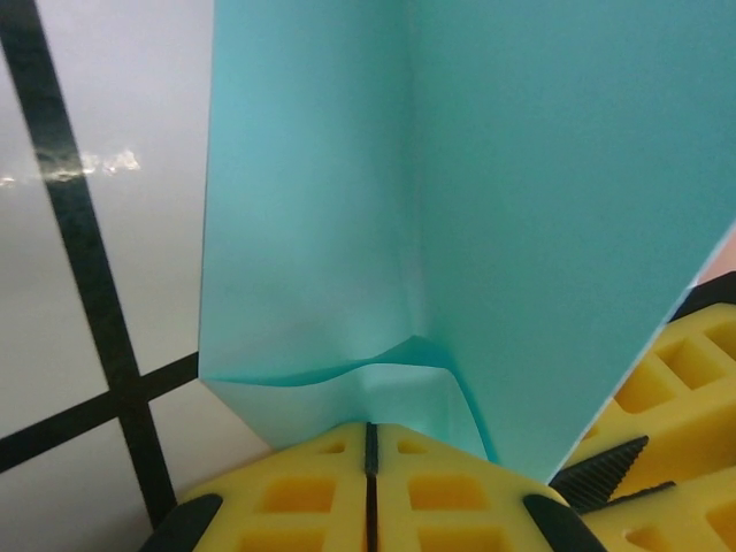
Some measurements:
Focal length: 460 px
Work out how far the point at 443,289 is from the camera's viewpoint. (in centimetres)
Around 8.3 cm

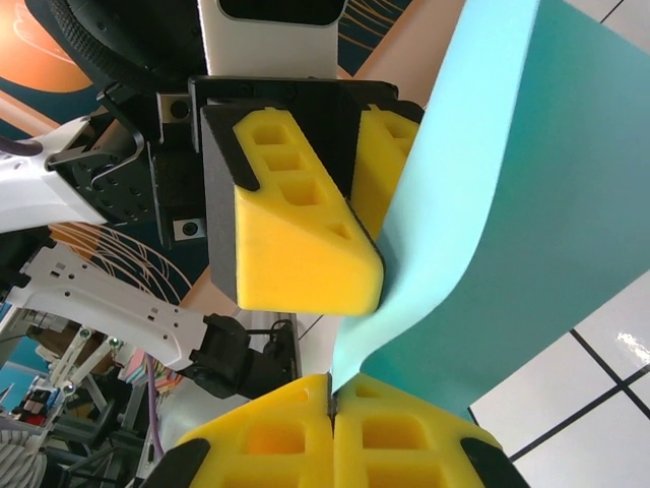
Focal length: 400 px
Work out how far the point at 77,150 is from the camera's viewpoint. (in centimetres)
Around 23.8 cm

